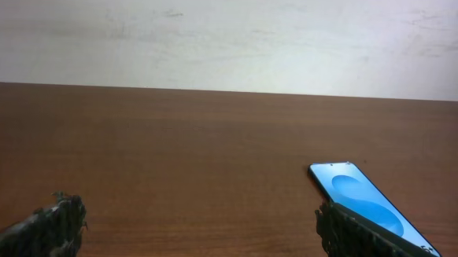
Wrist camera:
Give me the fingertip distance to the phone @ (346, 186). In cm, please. 32.3 cm
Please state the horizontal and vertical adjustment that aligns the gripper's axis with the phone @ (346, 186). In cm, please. 19.2 cm to the right; 15.8 cm down
